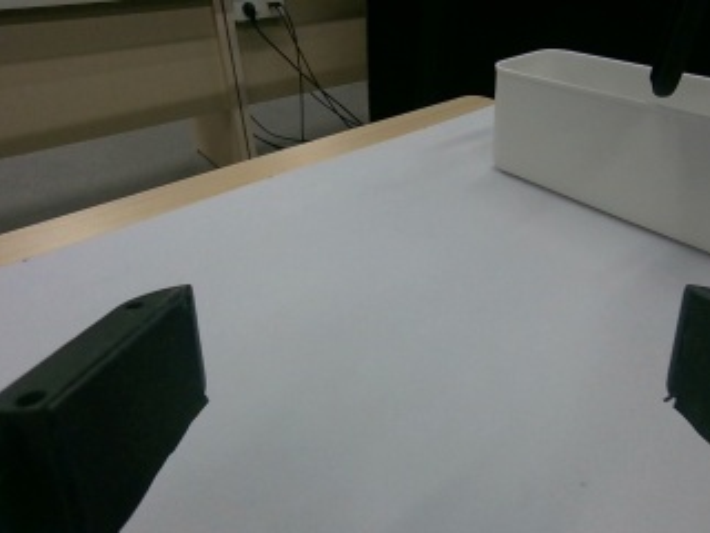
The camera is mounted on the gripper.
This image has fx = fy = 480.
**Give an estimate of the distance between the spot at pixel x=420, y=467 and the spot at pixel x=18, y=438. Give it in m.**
My estimate is 0.183 meters.

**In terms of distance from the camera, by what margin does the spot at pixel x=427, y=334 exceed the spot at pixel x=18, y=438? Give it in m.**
Roughly 0.223 meters farther from the camera.

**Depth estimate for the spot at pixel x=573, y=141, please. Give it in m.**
I'd say 0.369 meters.

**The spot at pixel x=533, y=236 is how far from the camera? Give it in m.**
Approximately 0.362 meters.

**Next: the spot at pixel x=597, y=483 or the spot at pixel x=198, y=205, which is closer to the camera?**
The spot at pixel x=597, y=483 is closer.

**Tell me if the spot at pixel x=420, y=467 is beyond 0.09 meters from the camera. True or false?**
True

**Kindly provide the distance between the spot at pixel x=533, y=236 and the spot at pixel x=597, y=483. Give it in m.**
That's roughly 0.202 meters.

